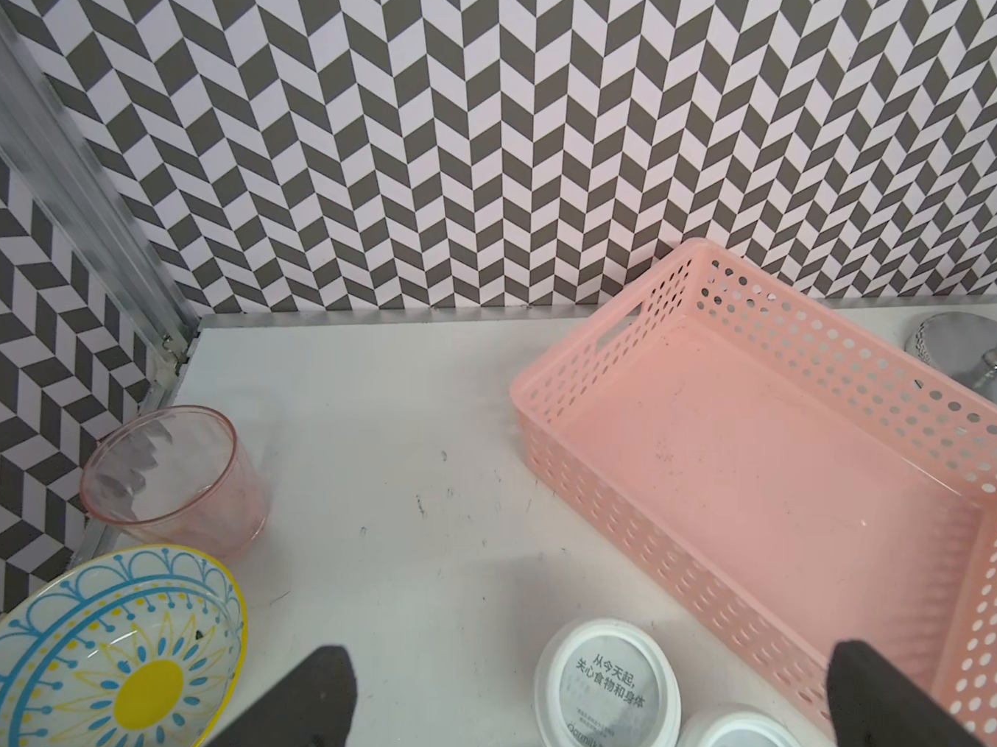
Which half of the photo could you skip when looking for the yogurt lid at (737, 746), left or right?
Answer:
left
If a plan requires the yogurt lid to be left of the gripper in the camera view, is that requirement met?
Answer:
no
